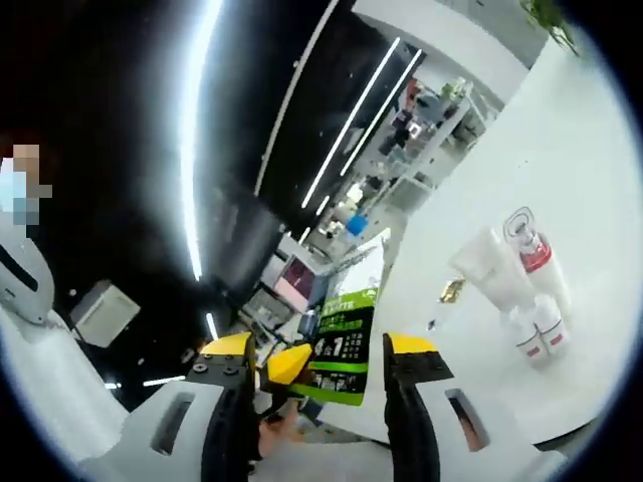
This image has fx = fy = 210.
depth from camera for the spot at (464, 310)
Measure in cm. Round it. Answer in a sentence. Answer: From where the picture was taken, the spot at (464, 310) is about 33 centimetres away.
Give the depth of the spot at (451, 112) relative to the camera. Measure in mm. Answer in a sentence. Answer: In camera coordinates, the spot at (451, 112) has a depth of 2115 millimetres.
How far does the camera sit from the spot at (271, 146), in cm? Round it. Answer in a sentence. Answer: The spot at (271, 146) sits 300 centimetres from the camera.
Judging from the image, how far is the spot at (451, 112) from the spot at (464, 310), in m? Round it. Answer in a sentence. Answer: The direct distance between the spot at (451, 112) and the spot at (464, 310) works out to 3.06 metres.
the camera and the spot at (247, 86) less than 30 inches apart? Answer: No
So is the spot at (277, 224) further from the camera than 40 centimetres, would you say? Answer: Yes
